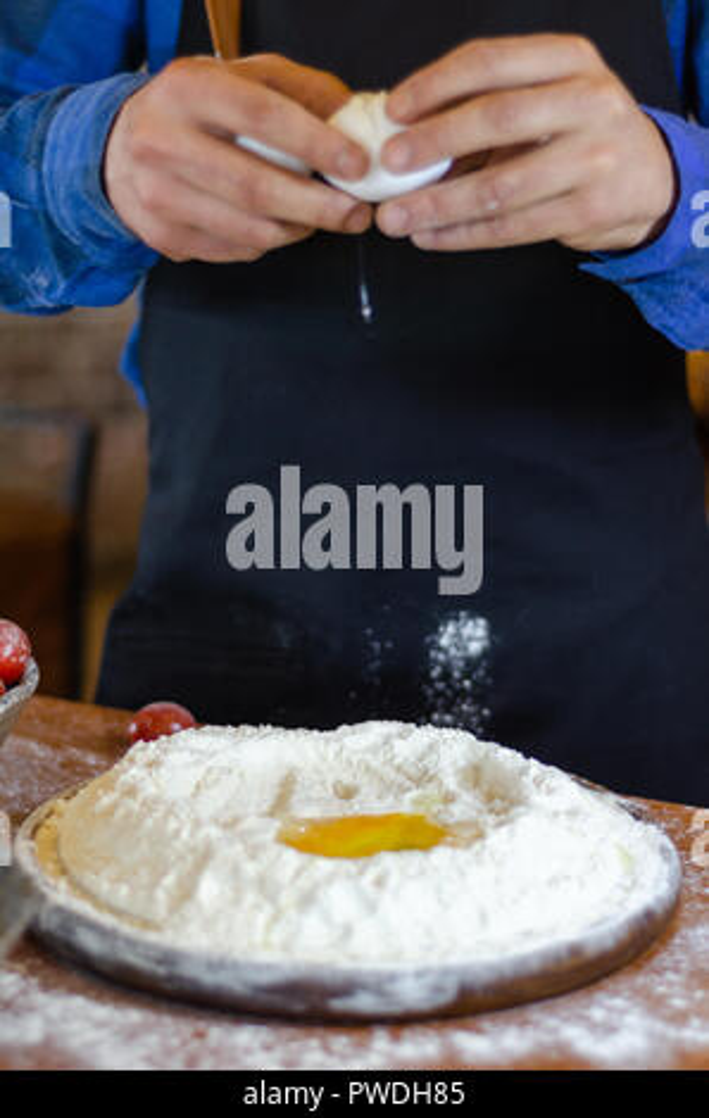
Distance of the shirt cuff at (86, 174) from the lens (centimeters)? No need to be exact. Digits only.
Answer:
102
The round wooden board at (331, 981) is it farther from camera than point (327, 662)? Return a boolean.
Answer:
false
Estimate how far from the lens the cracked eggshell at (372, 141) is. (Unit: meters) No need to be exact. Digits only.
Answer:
0.88
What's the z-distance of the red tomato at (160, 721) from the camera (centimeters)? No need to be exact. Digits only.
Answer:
107
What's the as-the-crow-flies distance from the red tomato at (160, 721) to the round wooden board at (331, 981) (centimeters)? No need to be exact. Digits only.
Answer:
35
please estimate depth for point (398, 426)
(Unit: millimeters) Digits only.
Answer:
1191
